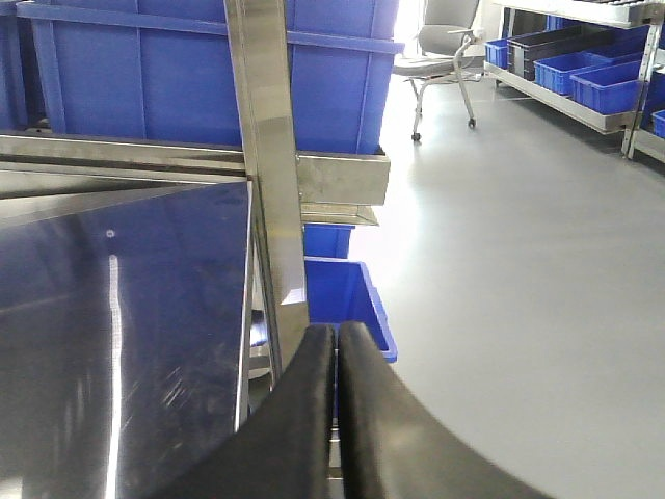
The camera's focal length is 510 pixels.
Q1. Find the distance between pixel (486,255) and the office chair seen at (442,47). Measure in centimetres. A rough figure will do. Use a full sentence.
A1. Between pixel (486,255) and the office chair seen at (442,47), the distance is 196 centimetres.

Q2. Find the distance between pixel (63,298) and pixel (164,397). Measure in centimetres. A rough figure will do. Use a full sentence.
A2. Between pixel (63,298) and pixel (164,397), the distance is 15 centimetres.

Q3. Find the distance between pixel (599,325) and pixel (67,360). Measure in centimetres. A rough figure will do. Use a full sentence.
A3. Between pixel (599,325) and pixel (67,360), the distance is 156 centimetres.

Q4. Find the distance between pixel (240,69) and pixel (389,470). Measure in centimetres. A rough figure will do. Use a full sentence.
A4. Between pixel (240,69) and pixel (389,470), the distance is 56 centimetres.

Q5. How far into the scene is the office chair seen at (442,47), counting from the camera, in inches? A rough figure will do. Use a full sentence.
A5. The range from the camera to the office chair seen at (442,47) is 134 inches.

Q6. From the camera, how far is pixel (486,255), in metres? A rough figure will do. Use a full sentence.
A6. The distance between the lens and pixel (486,255) is 1.94 metres.

